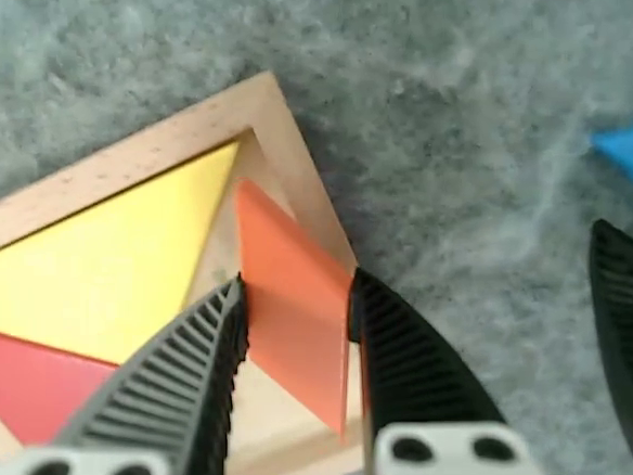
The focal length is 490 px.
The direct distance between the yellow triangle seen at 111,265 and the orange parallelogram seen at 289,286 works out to 5.0 cm.
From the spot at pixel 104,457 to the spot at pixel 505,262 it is 10.9 cm.
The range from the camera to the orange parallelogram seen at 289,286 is 12.2 cm.
